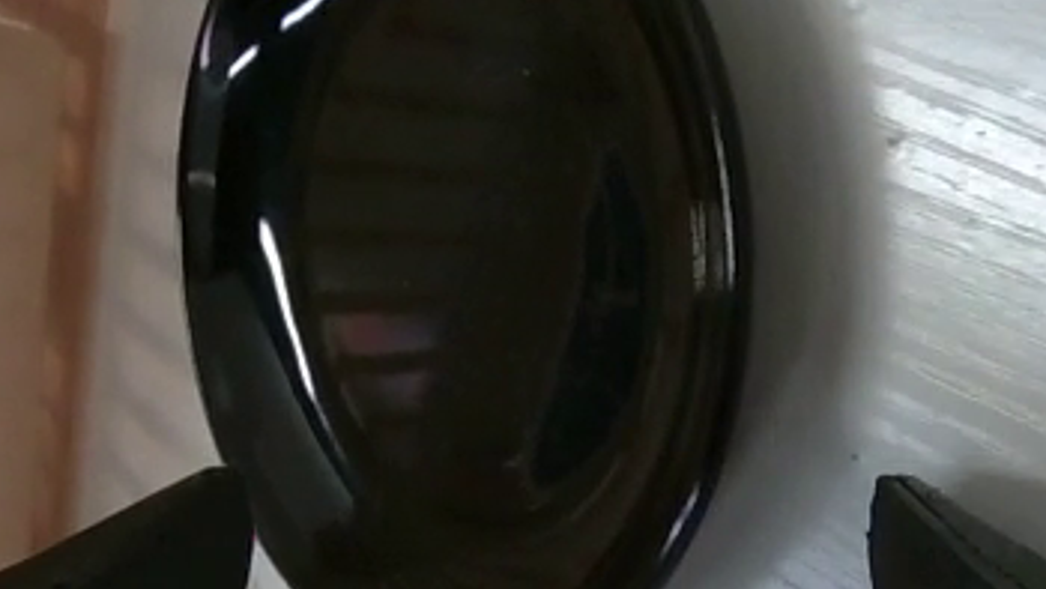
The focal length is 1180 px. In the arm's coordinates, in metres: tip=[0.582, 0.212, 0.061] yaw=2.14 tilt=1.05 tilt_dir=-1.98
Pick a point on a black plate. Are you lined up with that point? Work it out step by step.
Black plate: pixel (473, 240)
Going straight down, the gripper lands at: (659, 477)
Offset right in the image: about -0.048 m
Offset up in the image: about 0.034 m
Image right, in the arm's axes = (cos(yaw), sin(yaw)) = (cos(2.14), sin(2.14)) = (-0.539, 0.842)
Image up, in the arm's axes = (-sin(yaw), cos(yaw)) = (-0.842, -0.539)
Move = offset right * image right + offset up * image up = -0.048 * (-0.539, 0.842) + 0.034 * (-0.842, -0.539) = (-0.003, -0.059) m
New position = tip + move = (0.582, 0.212) + (-0.003, -0.059) = (0.579, 0.153) m
Length of the move = sqrt((-0.003)^2 + (-0.059)^2) = 0.059 m
Lined up (within 0.02 m)? 0.059 >= 0.02, so no
